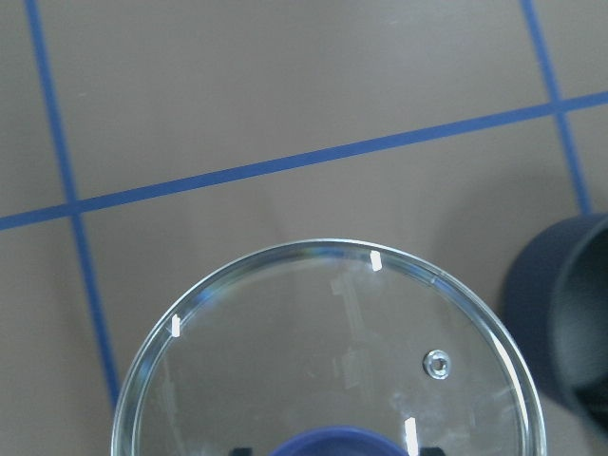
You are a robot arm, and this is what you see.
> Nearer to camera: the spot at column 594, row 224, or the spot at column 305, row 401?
The spot at column 305, row 401.
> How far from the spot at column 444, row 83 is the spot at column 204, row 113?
Around 19.6 centimetres.
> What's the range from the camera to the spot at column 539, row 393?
Around 34.7 centimetres.
